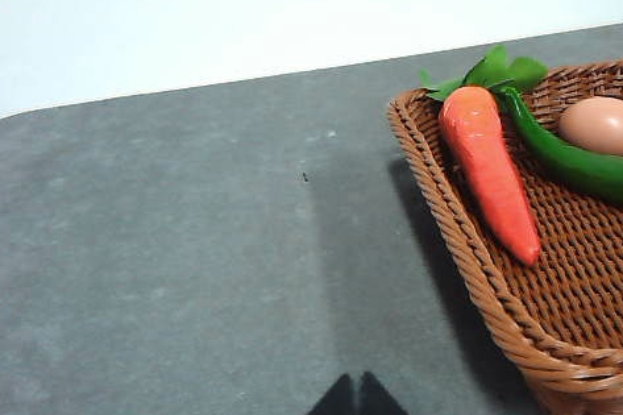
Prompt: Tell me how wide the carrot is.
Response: Around 2.9cm

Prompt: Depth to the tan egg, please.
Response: Around 39.4cm

